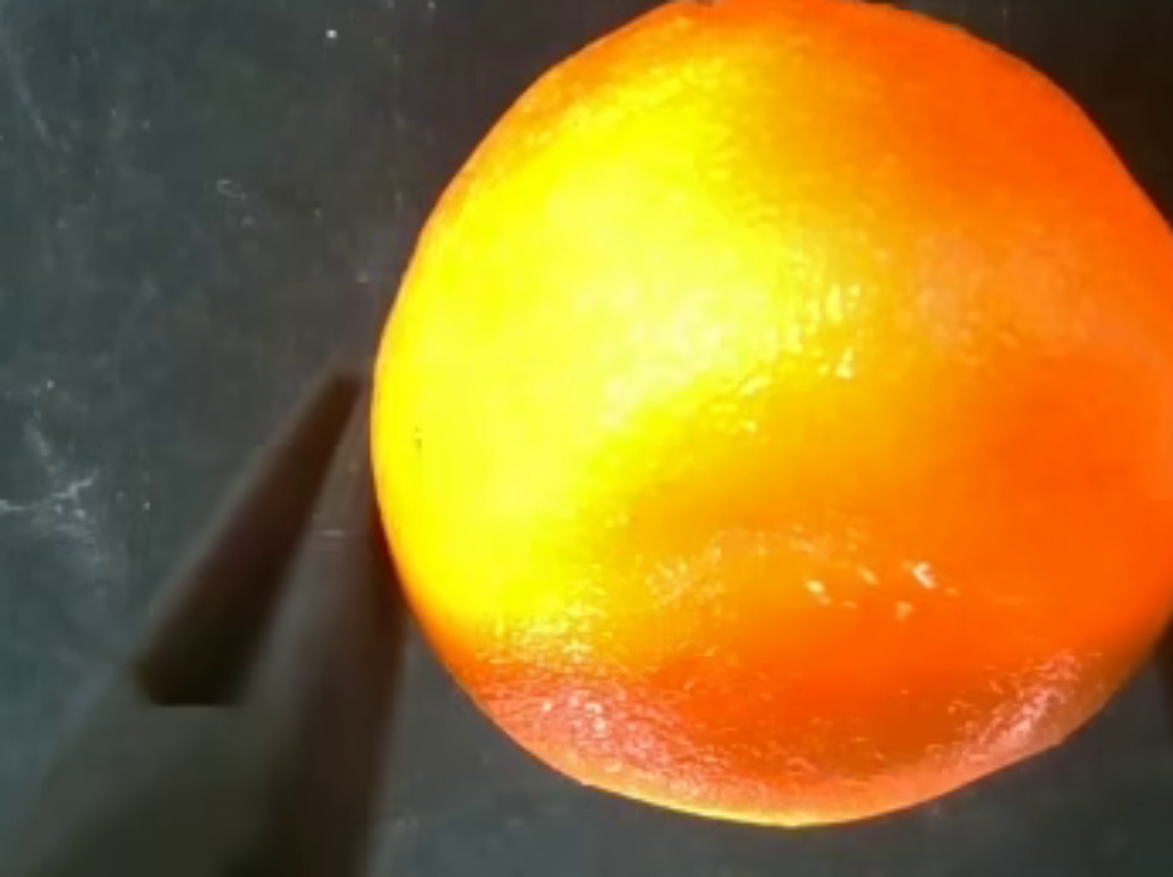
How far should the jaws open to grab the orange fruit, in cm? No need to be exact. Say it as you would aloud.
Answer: Seven centimetres.
